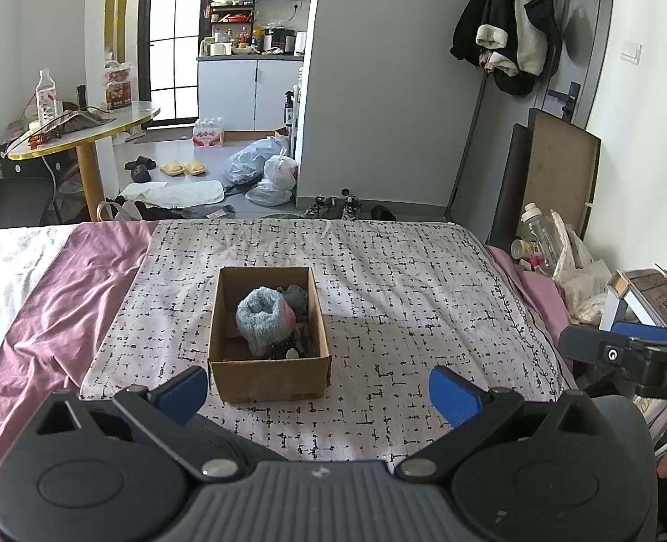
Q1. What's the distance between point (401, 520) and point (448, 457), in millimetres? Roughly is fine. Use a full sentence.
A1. Point (401, 520) and point (448, 457) sit about 21 mm from each other.

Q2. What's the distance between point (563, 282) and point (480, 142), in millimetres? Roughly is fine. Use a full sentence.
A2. Point (563, 282) and point (480, 142) sit about 1113 mm from each other.

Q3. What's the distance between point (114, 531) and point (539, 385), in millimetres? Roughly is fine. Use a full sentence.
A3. Point (114, 531) and point (539, 385) sit about 638 mm from each other.

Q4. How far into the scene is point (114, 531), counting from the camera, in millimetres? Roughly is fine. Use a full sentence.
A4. Point (114, 531) lies at roughly 33 mm from the camera.

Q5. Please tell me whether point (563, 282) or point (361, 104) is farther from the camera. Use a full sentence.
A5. Between point (563, 282) and point (361, 104), the one lying at greater depth is point (361, 104).

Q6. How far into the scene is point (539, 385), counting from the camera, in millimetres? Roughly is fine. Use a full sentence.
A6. The distance from the camera to point (539, 385) comes out to 500 mm.

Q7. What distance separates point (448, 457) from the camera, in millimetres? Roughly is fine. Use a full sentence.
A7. In this image, the depth of point (448, 457) is roughly 60 mm.

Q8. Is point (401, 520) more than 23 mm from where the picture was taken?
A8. Yep.

